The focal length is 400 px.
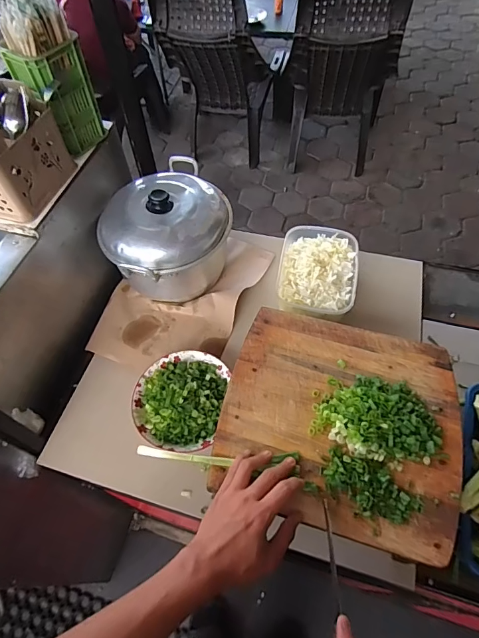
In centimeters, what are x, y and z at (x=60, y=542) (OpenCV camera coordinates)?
(-38.9, 48.5, 87.2)

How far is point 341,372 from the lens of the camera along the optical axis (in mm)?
579

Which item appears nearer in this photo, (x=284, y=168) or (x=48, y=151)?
(x=48, y=151)

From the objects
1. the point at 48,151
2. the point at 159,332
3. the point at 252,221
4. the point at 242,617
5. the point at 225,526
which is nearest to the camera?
the point at 225,526

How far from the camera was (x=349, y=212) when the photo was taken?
2236mm

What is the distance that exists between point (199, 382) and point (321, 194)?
1.990m

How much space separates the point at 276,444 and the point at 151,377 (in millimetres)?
256

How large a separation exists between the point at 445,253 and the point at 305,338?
177.5 cm

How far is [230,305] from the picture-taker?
78.9cm

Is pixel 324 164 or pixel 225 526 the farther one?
pixel 324 164

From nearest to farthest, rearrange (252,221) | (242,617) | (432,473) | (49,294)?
(432,473)
(49,294)
(242,617)
(252,221)

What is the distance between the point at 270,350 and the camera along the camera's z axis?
23.50 inches

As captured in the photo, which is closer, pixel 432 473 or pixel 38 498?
pixel 432 473

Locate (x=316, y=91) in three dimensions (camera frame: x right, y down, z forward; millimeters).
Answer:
(409, -1213, 2055)

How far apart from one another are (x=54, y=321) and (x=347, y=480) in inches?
21.70

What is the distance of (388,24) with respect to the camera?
1588 mm

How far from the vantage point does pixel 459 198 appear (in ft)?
7.435

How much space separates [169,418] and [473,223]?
217.1cm

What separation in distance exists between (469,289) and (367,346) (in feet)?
1.265

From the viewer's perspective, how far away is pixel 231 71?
204.5cm

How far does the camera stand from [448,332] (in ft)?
2.492

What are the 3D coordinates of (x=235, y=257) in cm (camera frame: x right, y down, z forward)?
(-0.9, -14.0, 88.3)

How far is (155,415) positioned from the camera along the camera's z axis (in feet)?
2.102
